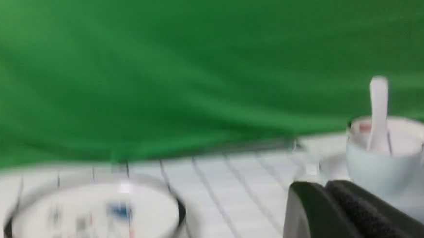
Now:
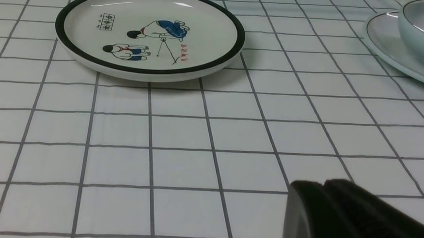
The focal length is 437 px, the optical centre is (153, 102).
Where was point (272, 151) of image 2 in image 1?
out of view
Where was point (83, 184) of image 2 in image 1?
out of view
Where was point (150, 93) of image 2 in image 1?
out of view
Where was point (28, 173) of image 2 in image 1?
out of view
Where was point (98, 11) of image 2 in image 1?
[46, 206]
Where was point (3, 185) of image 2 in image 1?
out of view
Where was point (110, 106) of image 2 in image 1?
out of view
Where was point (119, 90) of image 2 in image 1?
out of view
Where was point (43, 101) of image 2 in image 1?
out of view
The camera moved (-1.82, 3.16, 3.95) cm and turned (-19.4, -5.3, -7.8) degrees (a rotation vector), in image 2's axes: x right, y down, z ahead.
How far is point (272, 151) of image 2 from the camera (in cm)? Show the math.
Same point in image 1: out of view, so can't triangulate
Depth by eye ~ 33.6 cm
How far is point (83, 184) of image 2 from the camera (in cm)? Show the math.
Same point in image 1: out of view, so can't triangulate
Depth by eye ~ 29.7 cm
